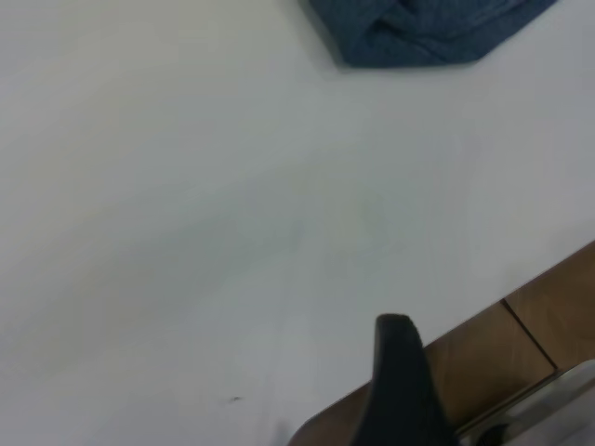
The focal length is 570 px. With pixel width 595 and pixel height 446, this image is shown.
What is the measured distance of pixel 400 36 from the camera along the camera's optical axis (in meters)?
0.444

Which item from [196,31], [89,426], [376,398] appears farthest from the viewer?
[196,31]

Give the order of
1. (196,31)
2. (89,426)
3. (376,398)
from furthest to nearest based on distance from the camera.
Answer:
(196,31) > (89,426) > (376,398)

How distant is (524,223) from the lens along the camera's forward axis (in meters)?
0.433

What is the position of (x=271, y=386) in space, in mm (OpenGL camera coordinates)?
(-21, -105, -382)

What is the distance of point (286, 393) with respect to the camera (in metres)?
0.382

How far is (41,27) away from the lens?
0.456 metres

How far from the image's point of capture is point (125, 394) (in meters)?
0.373

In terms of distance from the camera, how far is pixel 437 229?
1.395ft

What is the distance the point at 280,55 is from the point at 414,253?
19.3 centimetres

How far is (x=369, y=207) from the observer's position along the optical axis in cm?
42.6

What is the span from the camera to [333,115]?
1.471 feet

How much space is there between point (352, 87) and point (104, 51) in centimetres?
19.8

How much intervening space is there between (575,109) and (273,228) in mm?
265

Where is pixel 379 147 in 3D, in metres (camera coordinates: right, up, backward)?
(0.059, 0.065, -0.443)

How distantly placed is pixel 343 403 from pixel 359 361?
3.0cm

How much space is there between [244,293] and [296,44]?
211mm

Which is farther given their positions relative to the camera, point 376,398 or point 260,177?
point 260,177

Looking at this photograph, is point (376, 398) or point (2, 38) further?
point (2, 38)

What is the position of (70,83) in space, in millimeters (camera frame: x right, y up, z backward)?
(-179, 113, -441)

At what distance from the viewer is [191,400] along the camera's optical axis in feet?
1.231

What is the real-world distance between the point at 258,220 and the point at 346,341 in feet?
0.352

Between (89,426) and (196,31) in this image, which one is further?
(196,31)
